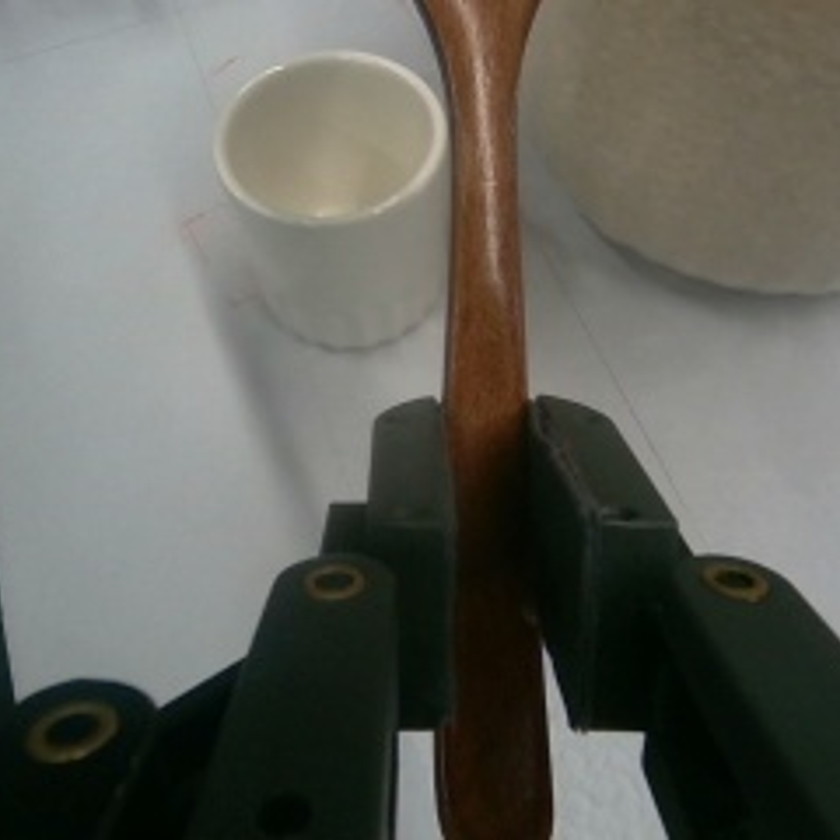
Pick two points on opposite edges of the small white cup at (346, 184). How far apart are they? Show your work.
Actual size ≈ 8.5 cm
Edges: (302, 57), (398, 335)
Size in pixels = √((398 - 302)² + (335 - 57)²) = 294 px
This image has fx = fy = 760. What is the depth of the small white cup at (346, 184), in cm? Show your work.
Depth = focal length × actual size / size in pixels = 760 × 8.5 / 294 = 22.0 cm
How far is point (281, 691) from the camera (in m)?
0.058
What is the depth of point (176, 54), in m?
0.318
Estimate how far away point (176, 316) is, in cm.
26.2
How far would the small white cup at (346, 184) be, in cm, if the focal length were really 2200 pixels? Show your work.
Depth = focal length × actual size / size in pixels = 2200 × 8.5 / 294 = 63.6 cm
